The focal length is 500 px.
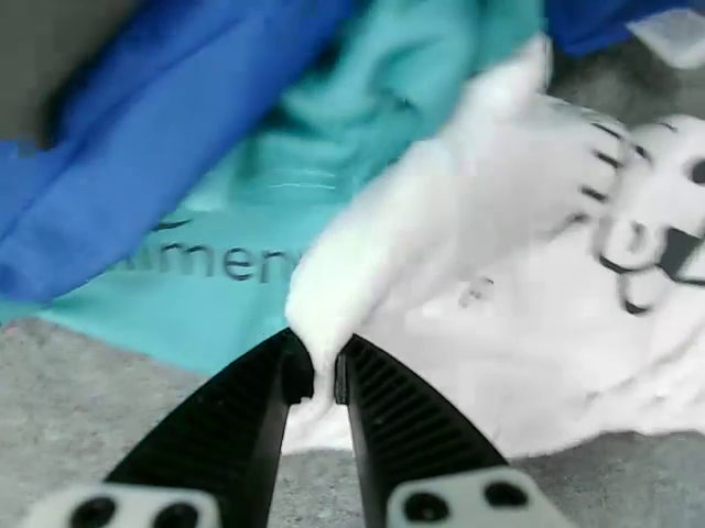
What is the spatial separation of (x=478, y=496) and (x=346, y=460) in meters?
0.18

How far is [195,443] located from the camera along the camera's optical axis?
88 millimetres

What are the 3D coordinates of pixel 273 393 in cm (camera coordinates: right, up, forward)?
(-1.4, -2.8, 10.4)

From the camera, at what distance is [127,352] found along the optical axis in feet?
0.69

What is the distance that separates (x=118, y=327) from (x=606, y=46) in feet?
0.64

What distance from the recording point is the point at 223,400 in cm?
9.9

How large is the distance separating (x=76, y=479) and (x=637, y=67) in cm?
29.6

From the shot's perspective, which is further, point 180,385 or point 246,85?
point 180,385

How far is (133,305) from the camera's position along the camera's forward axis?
190 mm

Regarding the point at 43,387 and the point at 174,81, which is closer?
the point at 174,81

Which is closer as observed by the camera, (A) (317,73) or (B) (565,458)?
(A) (317,73)

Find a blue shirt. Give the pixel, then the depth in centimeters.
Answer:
[166, 132], 11.2 centimeters

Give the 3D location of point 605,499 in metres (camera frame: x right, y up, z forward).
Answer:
(0.138, -0.126, 0.260)

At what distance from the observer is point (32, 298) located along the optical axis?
0.15 metres

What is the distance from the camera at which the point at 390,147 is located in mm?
134

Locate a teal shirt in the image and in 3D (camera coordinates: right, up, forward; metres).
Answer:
(364, 122), at (0.006, 0.034, 0.126)

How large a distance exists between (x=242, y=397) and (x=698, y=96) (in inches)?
6.92

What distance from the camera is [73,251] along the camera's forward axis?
14.0cm

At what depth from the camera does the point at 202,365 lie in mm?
204
